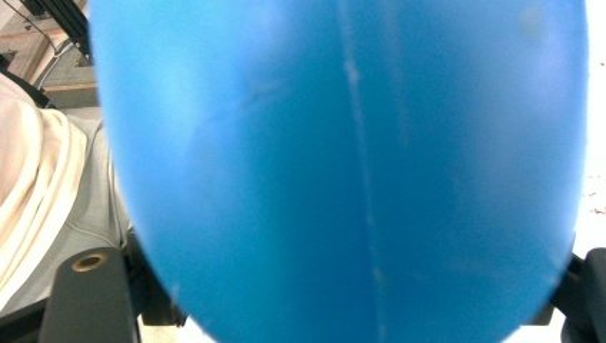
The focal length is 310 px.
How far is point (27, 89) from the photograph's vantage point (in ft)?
3.69

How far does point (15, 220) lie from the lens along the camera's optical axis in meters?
0.29

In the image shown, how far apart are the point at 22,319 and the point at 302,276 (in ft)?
0.20

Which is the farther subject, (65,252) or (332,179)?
(65,252)

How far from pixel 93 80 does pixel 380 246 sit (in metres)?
1.60

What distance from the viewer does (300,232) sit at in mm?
50

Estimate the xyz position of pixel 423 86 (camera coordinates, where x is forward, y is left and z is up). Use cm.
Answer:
(4.6, -1.8, 1.2)

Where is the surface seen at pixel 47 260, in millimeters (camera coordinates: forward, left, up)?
(307, 253, -90)

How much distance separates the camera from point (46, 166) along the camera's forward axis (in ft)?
1.08

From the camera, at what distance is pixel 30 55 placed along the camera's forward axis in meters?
1.48

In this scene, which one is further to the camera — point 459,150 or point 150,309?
point 150,309

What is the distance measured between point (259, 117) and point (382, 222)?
0.03m

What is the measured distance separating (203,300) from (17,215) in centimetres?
34.9

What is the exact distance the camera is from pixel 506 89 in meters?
0.05

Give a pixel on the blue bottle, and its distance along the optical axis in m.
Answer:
(343, 165), 0.047 m

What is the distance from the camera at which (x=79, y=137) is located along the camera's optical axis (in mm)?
373

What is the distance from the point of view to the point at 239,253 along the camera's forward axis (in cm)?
5.5

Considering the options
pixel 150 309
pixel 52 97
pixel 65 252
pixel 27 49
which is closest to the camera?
pixel 150 309
